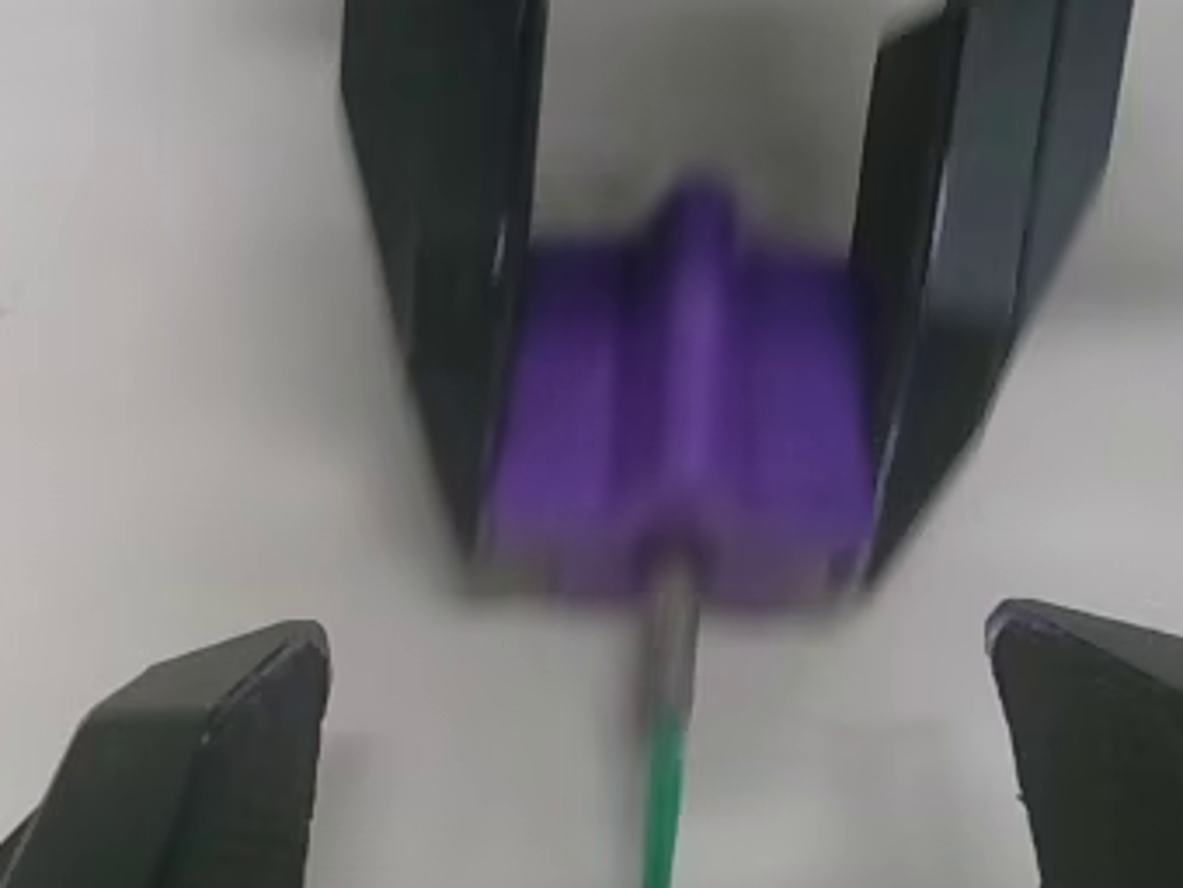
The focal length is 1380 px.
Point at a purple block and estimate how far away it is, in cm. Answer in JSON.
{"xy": [690, 363], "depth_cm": 11.0}
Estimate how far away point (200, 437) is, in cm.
13.8
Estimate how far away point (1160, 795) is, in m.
0.073
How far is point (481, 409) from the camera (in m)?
0.110
